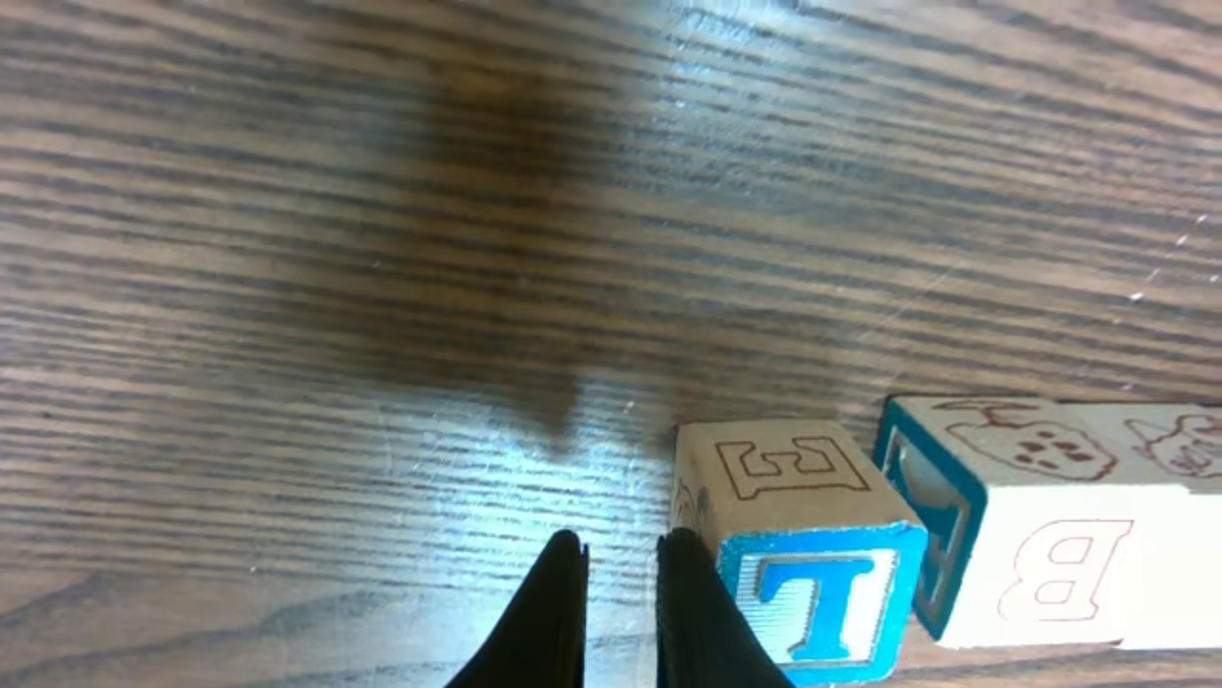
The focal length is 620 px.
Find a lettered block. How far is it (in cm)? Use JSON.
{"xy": [1020, 488], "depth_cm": 8.4}
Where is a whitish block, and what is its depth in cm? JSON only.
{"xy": [1165, 436], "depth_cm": 10.3}
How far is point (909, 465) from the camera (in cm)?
10.3
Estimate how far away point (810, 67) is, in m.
0.089
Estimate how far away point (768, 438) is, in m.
0.105
